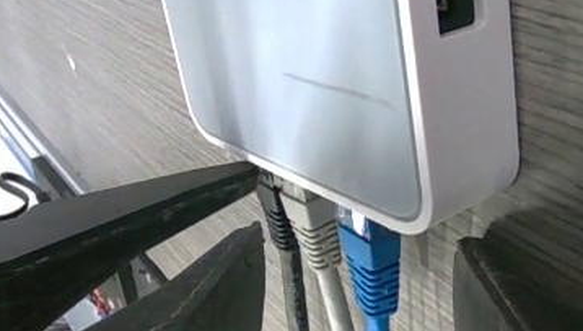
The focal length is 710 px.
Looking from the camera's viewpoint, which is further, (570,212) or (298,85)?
(298,85)

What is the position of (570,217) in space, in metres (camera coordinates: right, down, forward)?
(0.050, 0.009, 0.120)

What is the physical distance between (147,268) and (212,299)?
32.6 centimetres

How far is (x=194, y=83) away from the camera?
189 millimetres

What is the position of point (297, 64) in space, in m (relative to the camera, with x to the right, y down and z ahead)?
(0.002, -0.020, 0.138)

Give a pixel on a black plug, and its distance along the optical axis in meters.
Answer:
(279, 214), 0.196 meters

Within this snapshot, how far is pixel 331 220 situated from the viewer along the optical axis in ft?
0.592

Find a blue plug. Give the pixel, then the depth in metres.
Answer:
(372, 253), 0.153 metres

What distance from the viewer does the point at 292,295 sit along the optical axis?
0.213 m

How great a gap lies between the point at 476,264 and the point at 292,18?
0.186 ft

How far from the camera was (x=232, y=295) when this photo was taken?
11.7 centimetres

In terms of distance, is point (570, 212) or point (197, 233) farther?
point (197, 233)

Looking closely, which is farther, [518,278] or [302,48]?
[302,48]

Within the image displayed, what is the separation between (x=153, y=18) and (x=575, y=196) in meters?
0.190

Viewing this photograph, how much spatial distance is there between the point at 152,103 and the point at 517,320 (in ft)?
0.779

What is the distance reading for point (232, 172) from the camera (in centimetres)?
17.6

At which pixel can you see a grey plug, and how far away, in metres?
(319,235), 0.182 metres

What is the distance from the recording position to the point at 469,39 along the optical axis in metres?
0.111

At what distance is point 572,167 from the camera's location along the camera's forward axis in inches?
4.57

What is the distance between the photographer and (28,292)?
144mm
